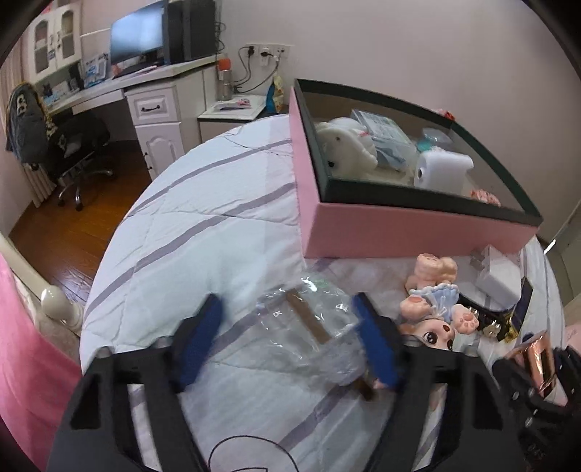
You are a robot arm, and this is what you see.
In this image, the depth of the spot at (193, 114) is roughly 0.897 m.
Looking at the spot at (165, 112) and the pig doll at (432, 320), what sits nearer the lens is the pig doll at (432, 320).
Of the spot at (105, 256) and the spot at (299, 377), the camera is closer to the spot at (299, 377).
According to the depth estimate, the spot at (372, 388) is 0.088 m from the camera.
